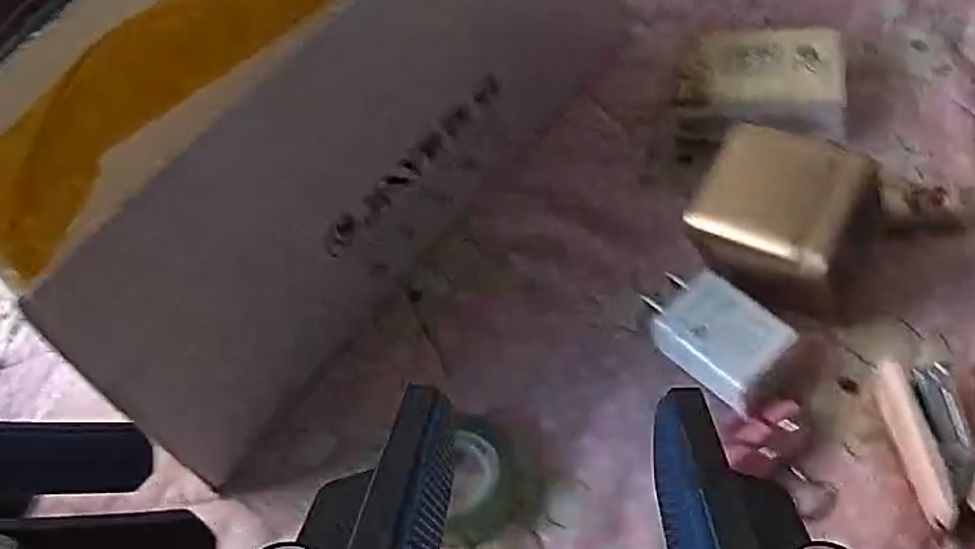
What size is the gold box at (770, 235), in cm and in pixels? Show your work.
Real span ≈ 5.5 cm
Edges: (745, 288), (816, 141)
Span in the image = sqrt((816 - 745)^2 + (288 - 141)^2) = 163 px
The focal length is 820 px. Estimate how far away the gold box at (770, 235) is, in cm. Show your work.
Depth = focal length * real span / span in the image = 820 * 5.5 / 163 = 27.7 cm
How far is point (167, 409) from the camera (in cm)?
26.6
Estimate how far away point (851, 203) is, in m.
0.250
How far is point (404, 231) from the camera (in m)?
0.338
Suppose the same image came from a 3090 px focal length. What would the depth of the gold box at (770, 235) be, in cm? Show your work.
Depth = focal length * real span / span in the image = 3090 * 5.5 / 163 = 104.3 cm
